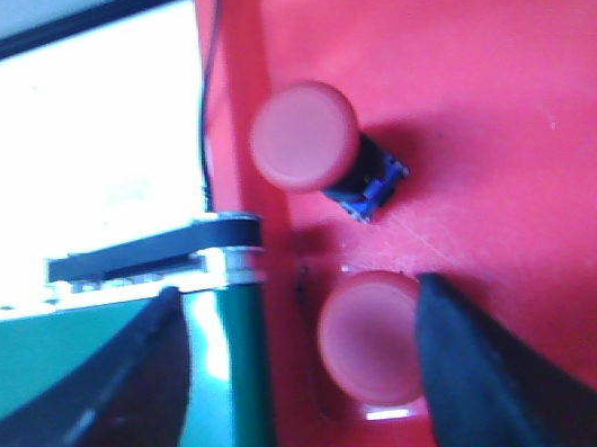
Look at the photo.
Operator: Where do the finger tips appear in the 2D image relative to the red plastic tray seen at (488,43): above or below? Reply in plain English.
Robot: In the 2D image, the finger tips are below the red plastic tray seen at (488,43).
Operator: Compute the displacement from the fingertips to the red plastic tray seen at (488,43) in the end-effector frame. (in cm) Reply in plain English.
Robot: 8.1 centimeters right, 3.8 centimeters up and 15.3 centimeters forward from the fingertips.
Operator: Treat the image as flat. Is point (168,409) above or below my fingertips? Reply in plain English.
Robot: In the image, point (168,409) is below the fingertips.
